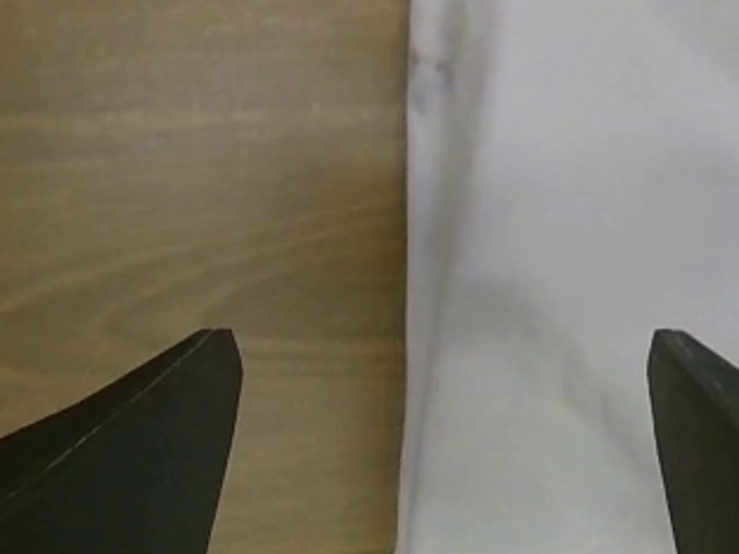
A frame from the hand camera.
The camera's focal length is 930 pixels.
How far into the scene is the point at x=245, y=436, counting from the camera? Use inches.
10 in.
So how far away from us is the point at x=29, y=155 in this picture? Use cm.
23 cm.
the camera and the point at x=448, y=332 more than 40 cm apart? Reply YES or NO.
NO.
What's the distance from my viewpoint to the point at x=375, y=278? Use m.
0.23 m.
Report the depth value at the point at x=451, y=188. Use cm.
22 cm.
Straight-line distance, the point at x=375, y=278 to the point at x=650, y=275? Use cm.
7 cm.
